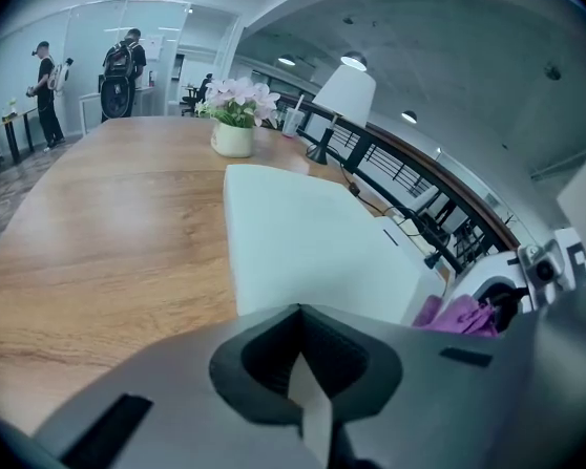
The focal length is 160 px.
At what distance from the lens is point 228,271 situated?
17.1cm

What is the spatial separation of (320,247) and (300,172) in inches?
13.56

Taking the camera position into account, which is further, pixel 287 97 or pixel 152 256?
pixel 287 97

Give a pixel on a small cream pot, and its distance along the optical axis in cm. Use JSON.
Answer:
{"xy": [233, 140], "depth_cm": 33.9}

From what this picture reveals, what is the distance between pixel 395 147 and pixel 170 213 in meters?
0.76

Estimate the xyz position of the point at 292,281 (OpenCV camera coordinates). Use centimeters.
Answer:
(-0.1, 4.1, 13.4)

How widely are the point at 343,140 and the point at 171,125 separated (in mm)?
4548

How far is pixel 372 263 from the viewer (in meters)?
0.17

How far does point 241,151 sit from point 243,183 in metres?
0.24

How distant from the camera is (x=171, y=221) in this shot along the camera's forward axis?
184 millimetres

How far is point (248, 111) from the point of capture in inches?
11.24

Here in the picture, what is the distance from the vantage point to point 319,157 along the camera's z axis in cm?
57.7

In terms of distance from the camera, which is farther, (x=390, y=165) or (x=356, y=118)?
(x=390, y=165)

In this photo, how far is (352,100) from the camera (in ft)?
1.32

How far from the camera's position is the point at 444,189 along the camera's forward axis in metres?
0.43

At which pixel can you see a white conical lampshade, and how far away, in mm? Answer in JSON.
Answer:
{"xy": [343, 97], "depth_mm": 398}

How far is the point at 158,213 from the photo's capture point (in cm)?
18.3

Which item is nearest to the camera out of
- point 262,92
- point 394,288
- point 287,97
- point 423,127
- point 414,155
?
point 394,288

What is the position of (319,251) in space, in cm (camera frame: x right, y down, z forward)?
(2.7, 1.7, 15.8)
